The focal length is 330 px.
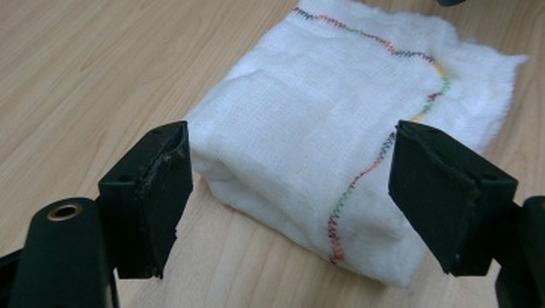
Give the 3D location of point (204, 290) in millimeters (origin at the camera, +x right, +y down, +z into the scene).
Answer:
(-33, 66, 157)

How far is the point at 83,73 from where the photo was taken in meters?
0.25

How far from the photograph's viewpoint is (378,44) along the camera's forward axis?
0.19 m

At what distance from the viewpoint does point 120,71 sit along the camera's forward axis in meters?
0.25

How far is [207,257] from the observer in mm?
165

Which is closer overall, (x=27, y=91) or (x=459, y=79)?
(x=459, y=79)

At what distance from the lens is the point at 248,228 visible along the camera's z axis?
0.555 ft

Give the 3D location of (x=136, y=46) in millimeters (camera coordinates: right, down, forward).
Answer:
(-108, -86, 258)

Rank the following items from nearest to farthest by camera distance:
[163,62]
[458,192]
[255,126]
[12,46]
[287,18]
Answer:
[458,192], [255,126], [287,18], [163,62], [12,46]

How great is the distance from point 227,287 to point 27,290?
115 millimetres

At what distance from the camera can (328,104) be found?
0.529 feet

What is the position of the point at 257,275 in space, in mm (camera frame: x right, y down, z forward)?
(-7, 58, 157)

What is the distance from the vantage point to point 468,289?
14.1 cm

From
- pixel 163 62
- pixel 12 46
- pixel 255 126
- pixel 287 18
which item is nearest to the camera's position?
pixel 255 126

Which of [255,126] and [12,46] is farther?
[12,46]

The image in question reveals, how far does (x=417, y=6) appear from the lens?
0.23 meters

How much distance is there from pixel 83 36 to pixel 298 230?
251mm

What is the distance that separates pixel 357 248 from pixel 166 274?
9.5 centimetres

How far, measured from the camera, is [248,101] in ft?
0.52

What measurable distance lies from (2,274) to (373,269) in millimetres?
123

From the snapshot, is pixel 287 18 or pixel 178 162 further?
pixel 287 18

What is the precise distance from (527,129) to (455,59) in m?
0.05
